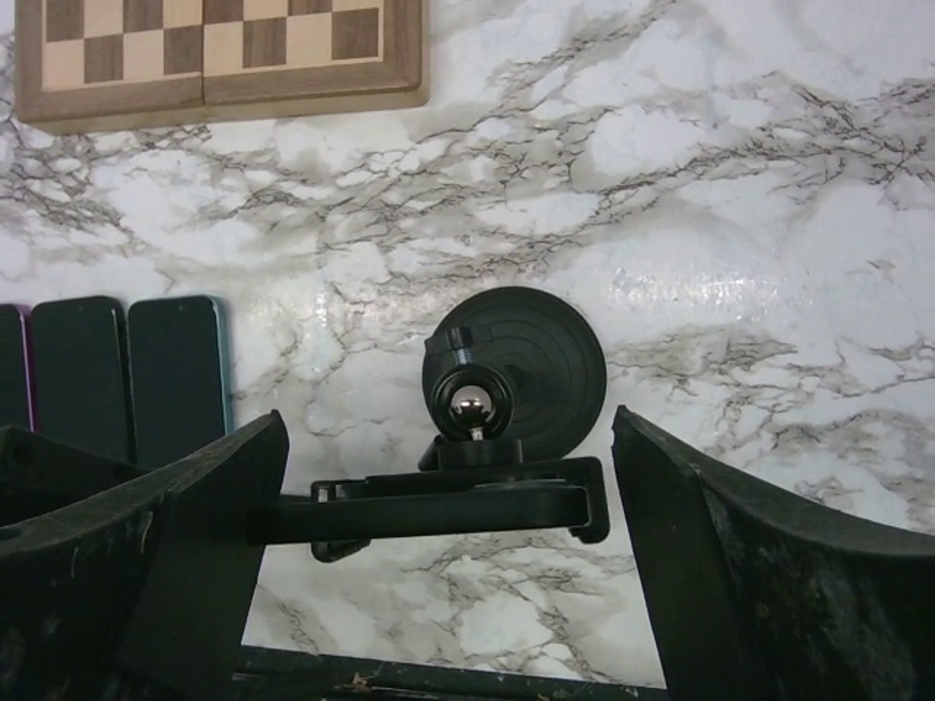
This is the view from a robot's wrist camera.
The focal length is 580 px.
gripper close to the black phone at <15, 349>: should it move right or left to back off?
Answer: right
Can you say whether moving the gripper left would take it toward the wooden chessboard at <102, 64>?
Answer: yes
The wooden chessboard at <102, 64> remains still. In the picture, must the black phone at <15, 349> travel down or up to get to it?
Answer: up
